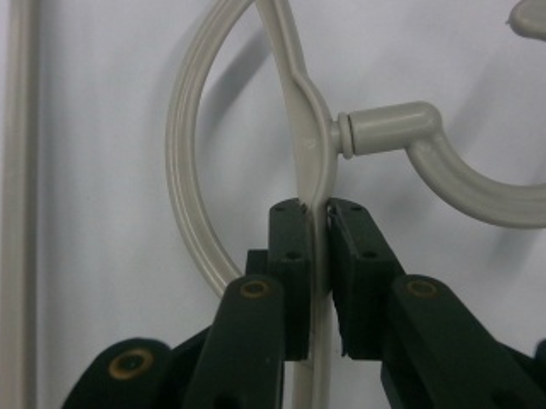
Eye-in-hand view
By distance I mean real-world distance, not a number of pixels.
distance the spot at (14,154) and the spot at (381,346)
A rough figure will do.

Approximately 6 in

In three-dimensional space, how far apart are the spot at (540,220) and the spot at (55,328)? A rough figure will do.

Approximately 6 in

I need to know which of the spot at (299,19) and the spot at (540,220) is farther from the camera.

The spot at (299,19)

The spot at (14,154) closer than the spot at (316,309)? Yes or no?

No

